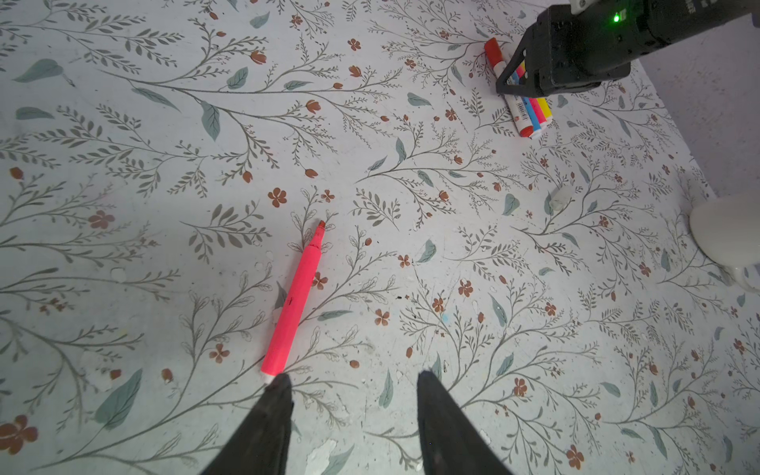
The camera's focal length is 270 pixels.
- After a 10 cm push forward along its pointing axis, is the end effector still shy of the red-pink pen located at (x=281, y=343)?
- no
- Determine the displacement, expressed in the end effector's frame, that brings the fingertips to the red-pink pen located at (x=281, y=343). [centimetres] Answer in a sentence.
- It's 5.4 cm to the left, 6.6 cm down and 8.0 cm forward.
